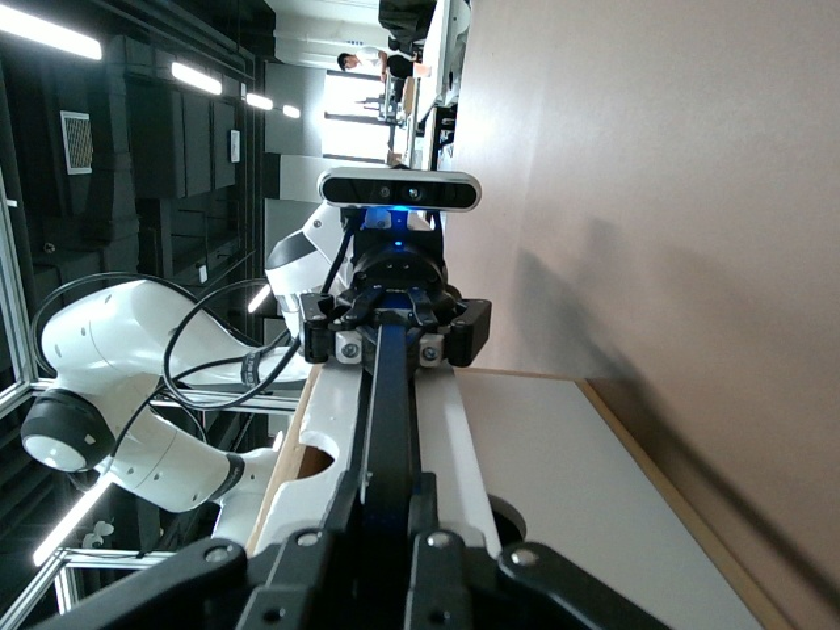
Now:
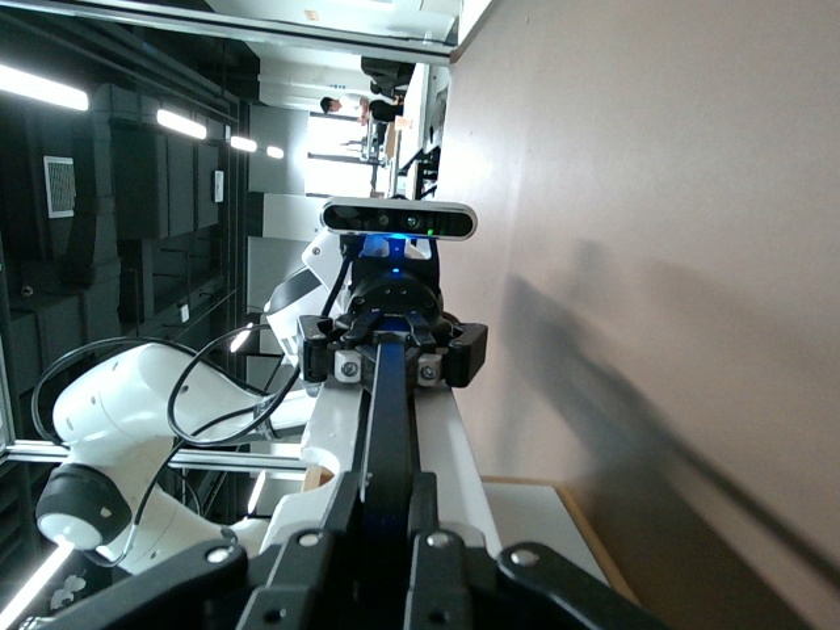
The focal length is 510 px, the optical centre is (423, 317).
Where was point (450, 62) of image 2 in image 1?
out of view
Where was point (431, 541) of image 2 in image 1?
on the gripper
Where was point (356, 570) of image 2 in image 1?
on the gripper
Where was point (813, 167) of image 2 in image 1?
out of view
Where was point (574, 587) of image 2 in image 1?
on the gripper
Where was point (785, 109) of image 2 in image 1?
out of view
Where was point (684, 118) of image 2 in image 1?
out of view
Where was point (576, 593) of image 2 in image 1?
on the gripper
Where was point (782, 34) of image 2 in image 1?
out of view
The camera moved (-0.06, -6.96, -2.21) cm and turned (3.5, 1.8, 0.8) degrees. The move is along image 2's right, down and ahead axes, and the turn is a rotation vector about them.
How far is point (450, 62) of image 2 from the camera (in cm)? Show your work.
Same point in image 1: out of view, so can't triangulate
Estimated depth ≈ 126.1 cm
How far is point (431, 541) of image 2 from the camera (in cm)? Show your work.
Same point in image 1: it moves with the camera, so can't triangulate
Estimated depth ≈ 11.7 cm
